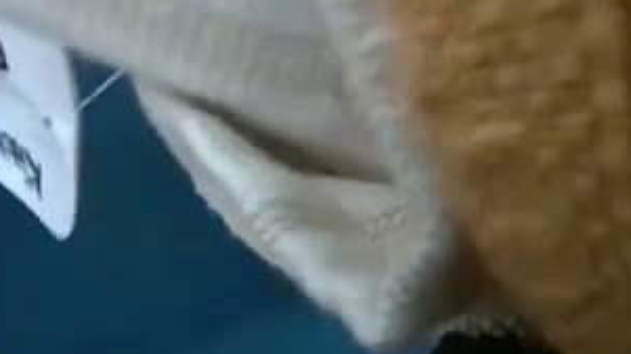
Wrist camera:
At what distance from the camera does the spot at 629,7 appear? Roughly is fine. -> 2 inches
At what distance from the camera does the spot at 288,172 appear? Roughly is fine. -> 3 inches
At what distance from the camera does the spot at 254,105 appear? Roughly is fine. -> 3 inches
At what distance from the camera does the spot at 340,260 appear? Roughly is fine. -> 3 inches
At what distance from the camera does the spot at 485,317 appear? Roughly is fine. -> 3 inches
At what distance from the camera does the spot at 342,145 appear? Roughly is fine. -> 3 inches
